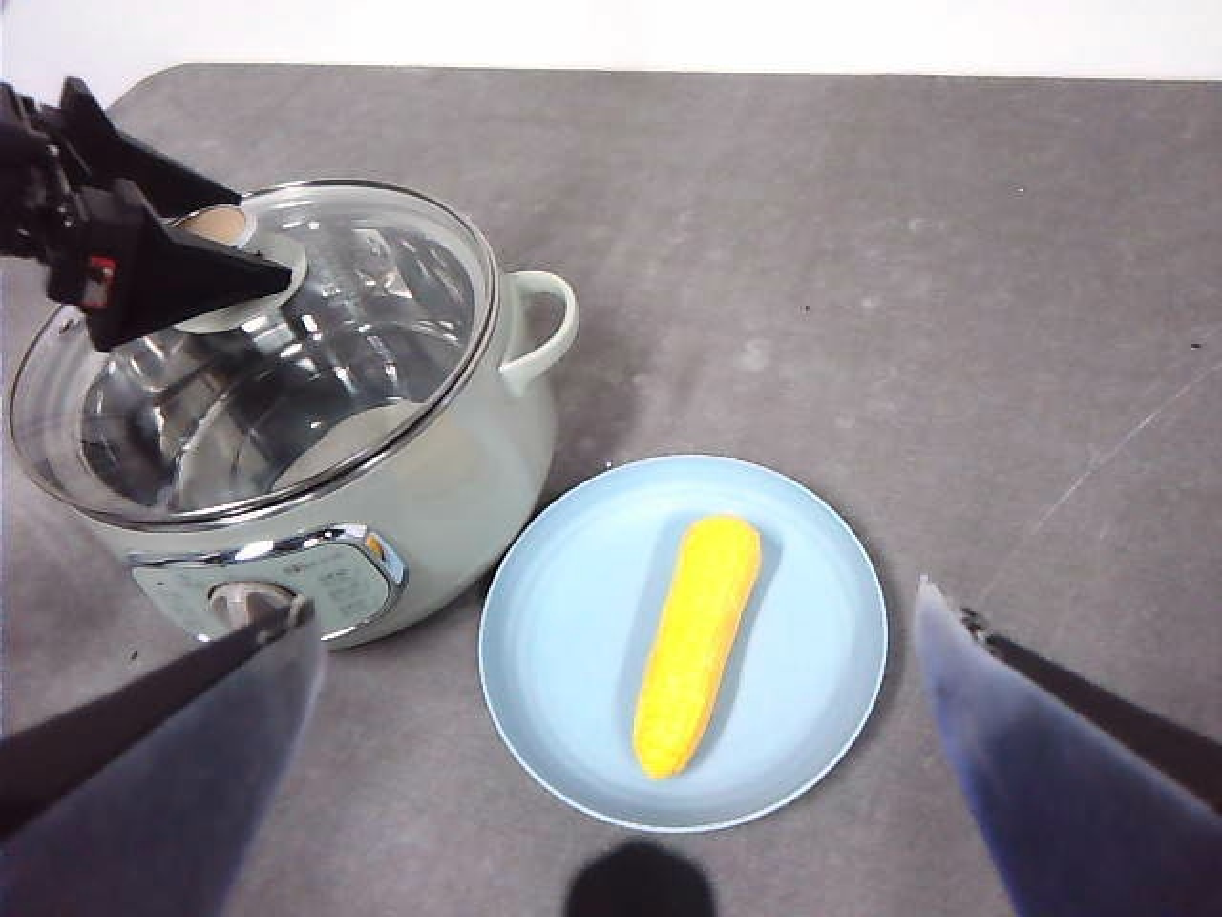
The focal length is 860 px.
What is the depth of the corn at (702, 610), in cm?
41.6
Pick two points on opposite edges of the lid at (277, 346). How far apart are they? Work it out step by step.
True size ≈ 23.3 cm
Edges: (44, 487), (473, 229)
Apparent size = √((473 - 44)² + (487 - 229)²) = 501 px
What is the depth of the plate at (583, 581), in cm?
41.9
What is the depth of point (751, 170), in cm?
67.3
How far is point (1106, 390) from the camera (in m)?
0.49
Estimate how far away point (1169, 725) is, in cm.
9.5
